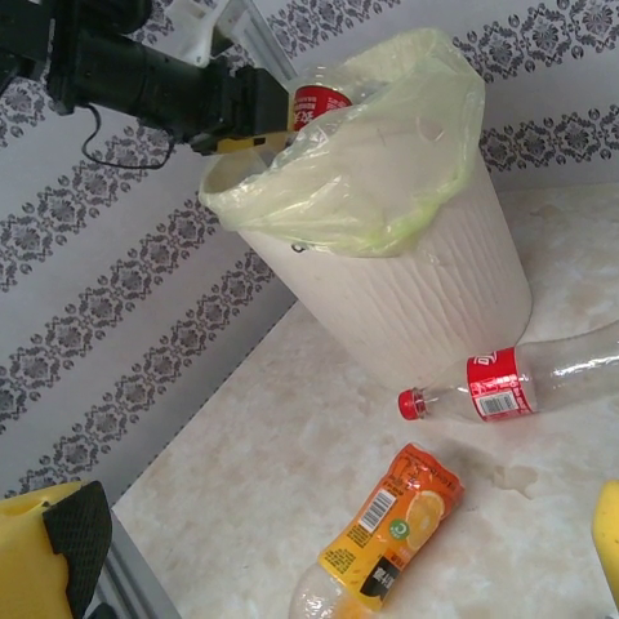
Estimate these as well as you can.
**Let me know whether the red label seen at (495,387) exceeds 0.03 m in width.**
yes

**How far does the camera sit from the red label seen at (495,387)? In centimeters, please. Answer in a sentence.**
Relative to the camera, the red label seen at (495,387) sits at a depth of 44.4 cm.

